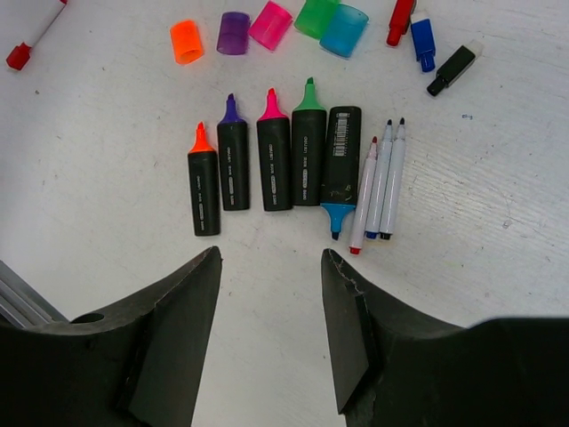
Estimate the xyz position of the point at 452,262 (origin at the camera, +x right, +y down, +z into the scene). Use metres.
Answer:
(0.117, 0.031, 0.241)

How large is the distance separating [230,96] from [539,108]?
0.737ft

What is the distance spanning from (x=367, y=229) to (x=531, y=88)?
0.140m

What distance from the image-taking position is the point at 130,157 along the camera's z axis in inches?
13.73

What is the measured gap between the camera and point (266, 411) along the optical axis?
29.3 centimetres

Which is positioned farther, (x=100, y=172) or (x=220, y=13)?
(x=100, y=172)

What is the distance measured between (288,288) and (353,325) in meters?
0.204

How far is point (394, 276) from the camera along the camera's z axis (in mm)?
256

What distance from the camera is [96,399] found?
5.8 centimetres

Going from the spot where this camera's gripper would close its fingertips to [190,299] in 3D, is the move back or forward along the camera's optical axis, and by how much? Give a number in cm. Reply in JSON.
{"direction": "back", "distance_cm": 4.6}

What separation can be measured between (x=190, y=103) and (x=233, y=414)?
0.283 m

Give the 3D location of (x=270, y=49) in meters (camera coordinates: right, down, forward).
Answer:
(-0.012, -0.139, 0.285)

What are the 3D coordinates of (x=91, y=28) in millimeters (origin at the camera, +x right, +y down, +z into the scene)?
(-208, -205, 370)

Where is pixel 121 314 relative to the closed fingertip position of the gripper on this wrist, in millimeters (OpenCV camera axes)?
(-31, 5, -71)

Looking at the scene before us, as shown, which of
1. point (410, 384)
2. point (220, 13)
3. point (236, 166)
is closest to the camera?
point (410, 384)

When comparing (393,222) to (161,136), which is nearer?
(393,222)

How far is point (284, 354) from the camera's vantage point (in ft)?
0.942

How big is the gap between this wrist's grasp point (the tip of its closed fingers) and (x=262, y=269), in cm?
14.8

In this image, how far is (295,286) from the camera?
11.17 inches

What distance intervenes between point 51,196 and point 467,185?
0.421 meters

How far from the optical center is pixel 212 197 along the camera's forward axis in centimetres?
30.0

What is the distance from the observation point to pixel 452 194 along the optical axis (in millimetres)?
241

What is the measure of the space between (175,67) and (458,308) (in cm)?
31.7

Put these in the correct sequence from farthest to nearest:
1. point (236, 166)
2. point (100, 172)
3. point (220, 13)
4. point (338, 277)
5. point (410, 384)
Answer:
point (100, 172) → point (220, 13) → point (236, 166) → point (338, 277) → point (410, 384)

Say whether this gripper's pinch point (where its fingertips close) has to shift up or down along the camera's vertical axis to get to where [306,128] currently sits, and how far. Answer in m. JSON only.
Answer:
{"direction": "up", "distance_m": 0.085}

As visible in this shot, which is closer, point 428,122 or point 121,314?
point 121,314

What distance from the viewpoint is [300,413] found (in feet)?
0.924
